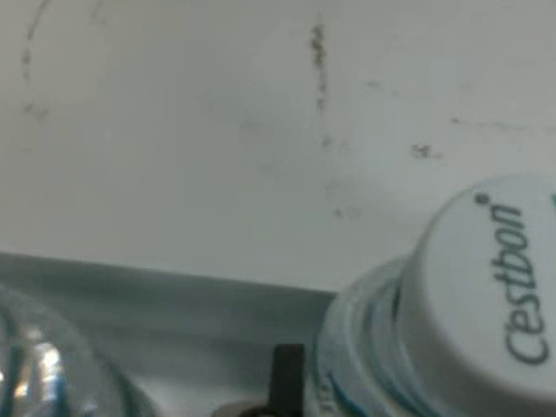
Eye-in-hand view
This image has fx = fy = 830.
Operator: How far from the camera would you say point 141,160 is? Give it in centimetres. Return JSON.
Robot: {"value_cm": 32.7}
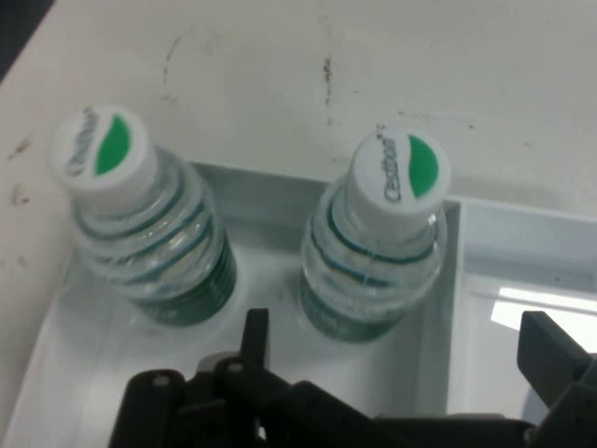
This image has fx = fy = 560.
Operator: How far from the camera would you say point 413,374 is? Give it in centimetres. Return JSON.
Robot: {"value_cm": 33.6}
